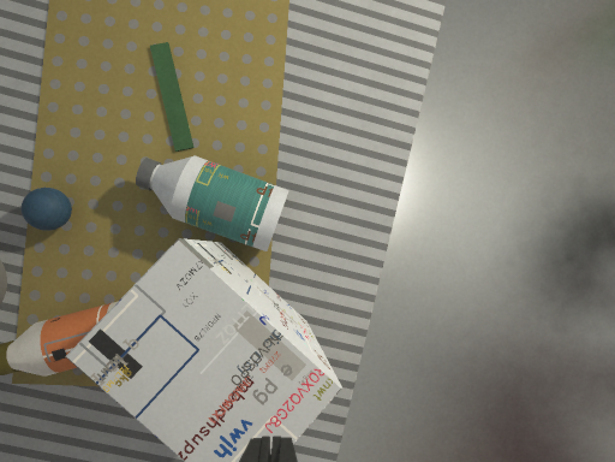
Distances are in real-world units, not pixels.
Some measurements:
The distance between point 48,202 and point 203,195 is 15.2 centimeters.
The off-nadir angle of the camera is 6 deg.
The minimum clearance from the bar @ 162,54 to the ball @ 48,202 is 11.6 centimeters.
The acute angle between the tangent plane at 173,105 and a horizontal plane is 0 deg.
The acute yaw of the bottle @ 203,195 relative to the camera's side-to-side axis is 20 deg.
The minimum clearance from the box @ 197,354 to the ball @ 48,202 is 12.5 centimeters.
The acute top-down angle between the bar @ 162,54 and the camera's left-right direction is 76 deg.
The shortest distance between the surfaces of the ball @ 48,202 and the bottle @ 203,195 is 7.2 centimeters.
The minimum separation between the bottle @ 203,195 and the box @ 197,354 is 0.7 centimeters.
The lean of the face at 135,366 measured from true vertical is 90 deg.
